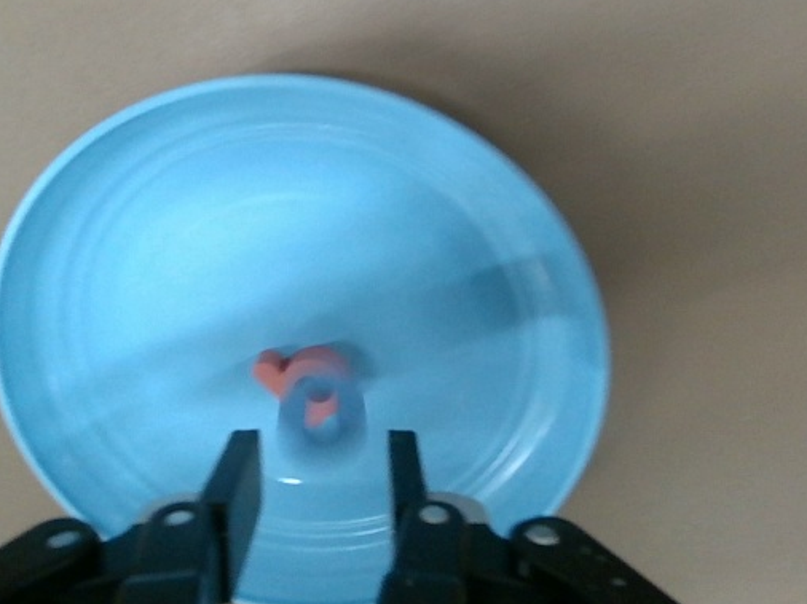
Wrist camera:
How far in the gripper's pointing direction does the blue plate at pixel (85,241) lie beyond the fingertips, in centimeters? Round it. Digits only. 4
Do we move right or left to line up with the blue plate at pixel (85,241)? left
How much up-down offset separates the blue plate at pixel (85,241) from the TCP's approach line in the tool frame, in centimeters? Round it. up: 6
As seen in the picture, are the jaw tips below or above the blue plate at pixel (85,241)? below
